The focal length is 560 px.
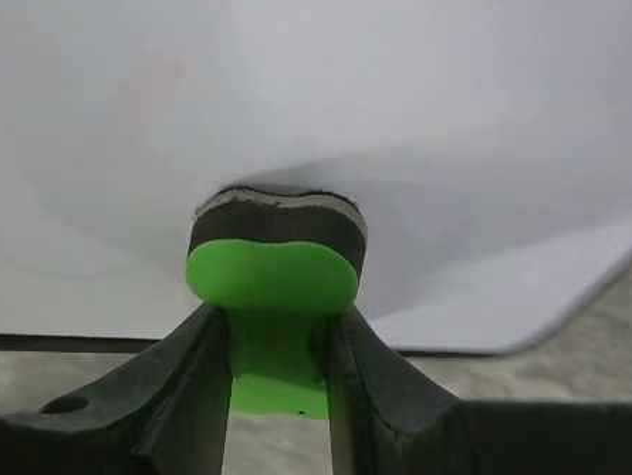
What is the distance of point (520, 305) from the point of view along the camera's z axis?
0.22 m

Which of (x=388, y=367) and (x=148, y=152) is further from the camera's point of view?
(x=148, y=152)

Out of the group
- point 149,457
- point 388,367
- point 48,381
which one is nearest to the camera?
point 149,457

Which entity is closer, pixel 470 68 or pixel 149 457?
pixel 149 457

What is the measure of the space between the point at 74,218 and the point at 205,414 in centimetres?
6.9

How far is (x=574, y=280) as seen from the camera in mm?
220

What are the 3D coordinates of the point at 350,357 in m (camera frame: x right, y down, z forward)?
(0.006, 0.021, 0.097)

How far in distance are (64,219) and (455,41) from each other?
0.10 m

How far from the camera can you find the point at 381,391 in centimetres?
8.2

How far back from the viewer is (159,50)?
113 millimetres

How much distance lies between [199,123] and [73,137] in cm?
2.8

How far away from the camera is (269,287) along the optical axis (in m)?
0.11

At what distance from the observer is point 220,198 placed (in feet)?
0.39

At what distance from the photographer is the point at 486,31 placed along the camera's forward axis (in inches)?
5.13

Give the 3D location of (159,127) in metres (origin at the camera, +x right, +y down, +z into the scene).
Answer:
(-0.036, -0.025, 0.125)

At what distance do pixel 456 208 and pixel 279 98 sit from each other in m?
0.07

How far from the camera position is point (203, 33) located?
0.371 ft
